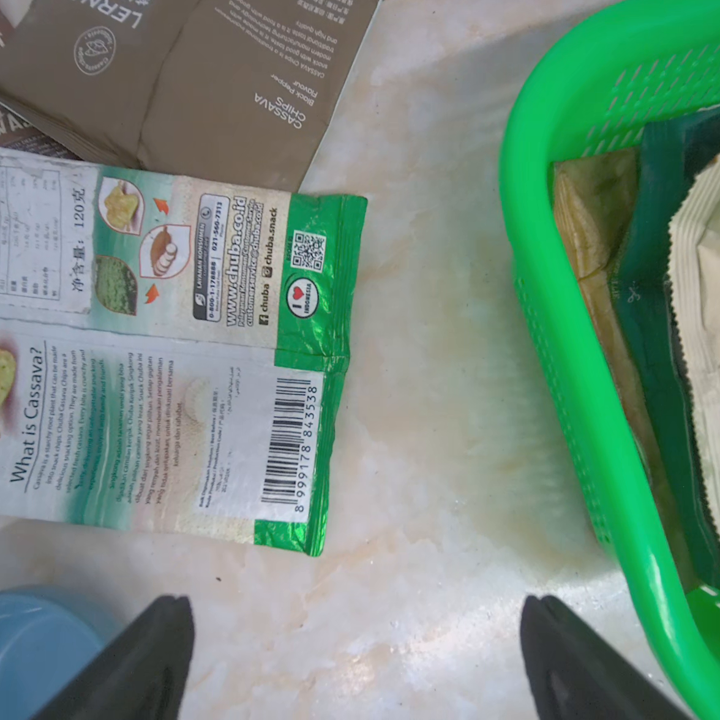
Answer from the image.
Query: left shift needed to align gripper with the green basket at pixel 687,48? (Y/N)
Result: N
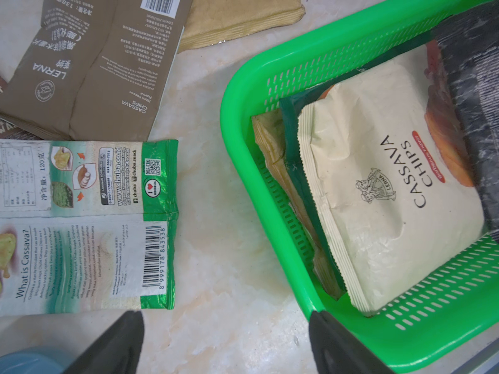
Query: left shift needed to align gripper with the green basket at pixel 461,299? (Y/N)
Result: N
